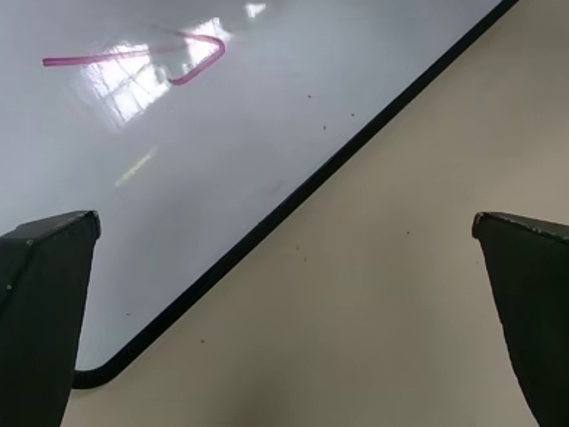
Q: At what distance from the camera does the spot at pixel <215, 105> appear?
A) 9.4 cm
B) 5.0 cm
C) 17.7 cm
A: C)
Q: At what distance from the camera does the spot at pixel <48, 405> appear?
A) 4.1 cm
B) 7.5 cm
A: B)
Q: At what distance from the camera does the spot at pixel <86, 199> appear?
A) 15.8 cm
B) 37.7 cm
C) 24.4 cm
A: A)
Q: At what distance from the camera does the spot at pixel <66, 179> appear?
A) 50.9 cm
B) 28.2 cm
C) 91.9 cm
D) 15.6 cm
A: D)
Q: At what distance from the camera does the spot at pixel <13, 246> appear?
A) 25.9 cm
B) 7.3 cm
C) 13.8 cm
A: B)
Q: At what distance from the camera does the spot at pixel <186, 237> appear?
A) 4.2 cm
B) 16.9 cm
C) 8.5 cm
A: B)
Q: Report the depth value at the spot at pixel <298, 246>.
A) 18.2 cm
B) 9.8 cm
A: A)
